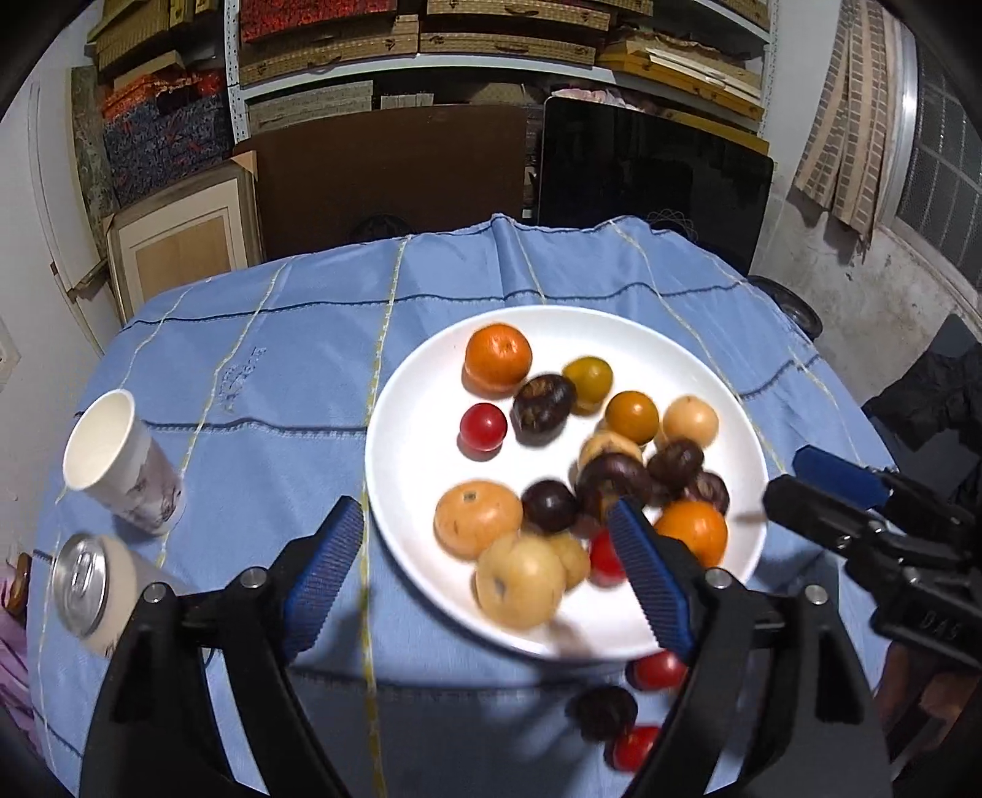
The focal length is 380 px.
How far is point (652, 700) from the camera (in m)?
0.139
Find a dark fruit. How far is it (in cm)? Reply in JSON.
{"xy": [602, 712], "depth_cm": 12.1}
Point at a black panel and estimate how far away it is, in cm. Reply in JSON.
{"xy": [650, 165], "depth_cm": 94.4}
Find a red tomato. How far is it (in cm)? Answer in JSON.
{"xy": [482, 426], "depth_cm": 22.1}
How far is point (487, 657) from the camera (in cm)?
15.8
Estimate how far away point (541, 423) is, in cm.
22.6
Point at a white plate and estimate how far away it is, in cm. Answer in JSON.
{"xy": [424, 442], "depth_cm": 23.4}
